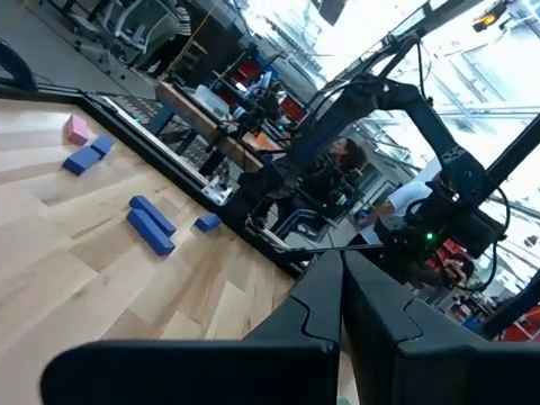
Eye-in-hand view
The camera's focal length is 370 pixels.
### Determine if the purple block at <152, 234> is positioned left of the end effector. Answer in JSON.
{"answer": true}

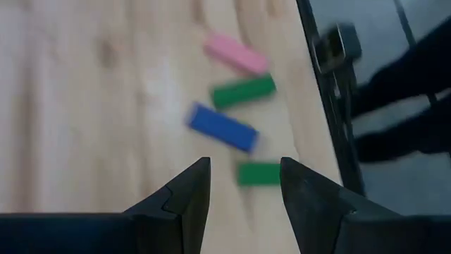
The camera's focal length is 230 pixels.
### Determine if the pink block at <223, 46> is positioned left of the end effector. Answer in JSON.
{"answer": true}

